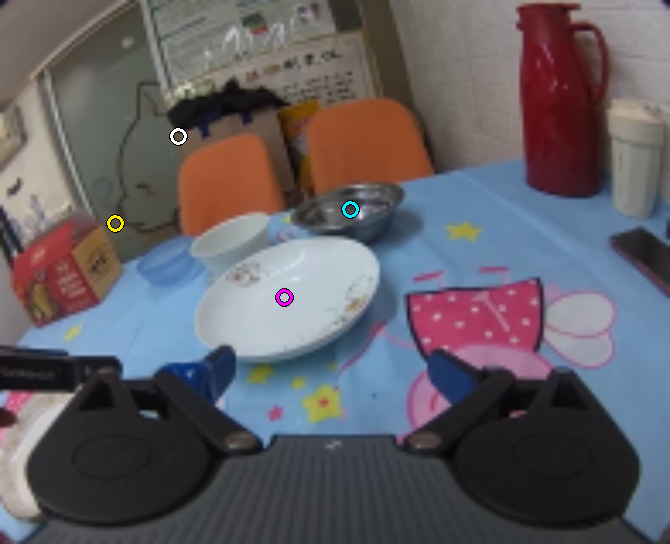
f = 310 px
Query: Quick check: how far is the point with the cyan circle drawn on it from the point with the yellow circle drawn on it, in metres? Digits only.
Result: 1.683
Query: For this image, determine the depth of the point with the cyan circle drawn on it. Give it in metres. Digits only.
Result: 0.424
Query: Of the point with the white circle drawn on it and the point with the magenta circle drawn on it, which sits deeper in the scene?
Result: point with the white circle drawn on it
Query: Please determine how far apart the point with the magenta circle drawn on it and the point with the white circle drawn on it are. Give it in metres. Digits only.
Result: 1.316
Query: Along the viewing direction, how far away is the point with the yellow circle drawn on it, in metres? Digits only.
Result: 1.489
